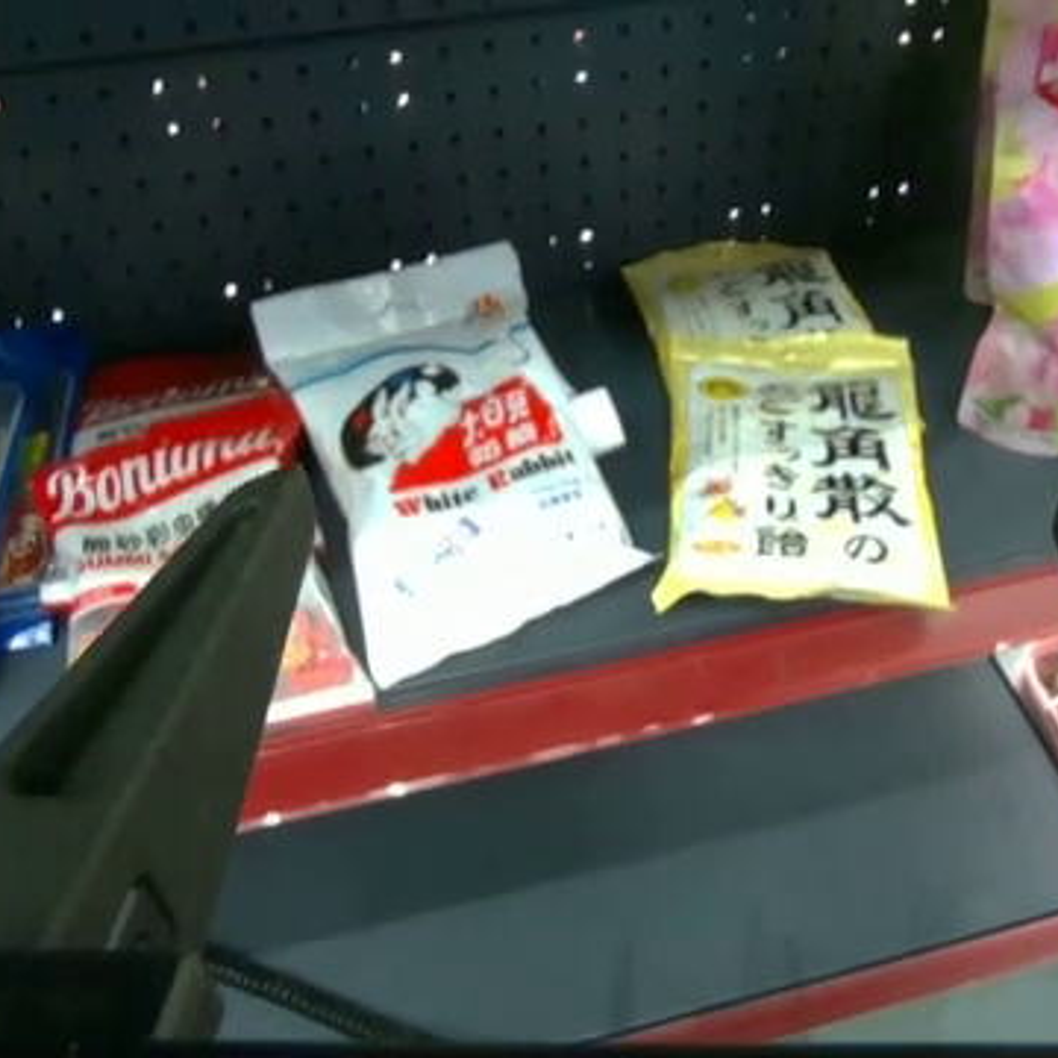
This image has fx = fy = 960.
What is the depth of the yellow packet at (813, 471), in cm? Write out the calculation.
Actual size ≈ 12.3 cm
Opposite edges: (670, 473), (922, 471)
Size in the image = √((922 − 670)² + (473 − 471)²) = 252 px
Distance from the camera = focal length × actual size ÷ size in the image = 960 × 12.3 ÷ 252 = 46.9 cm
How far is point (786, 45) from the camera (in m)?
0.549
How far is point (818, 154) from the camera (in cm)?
60.1
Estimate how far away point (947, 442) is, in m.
0.523
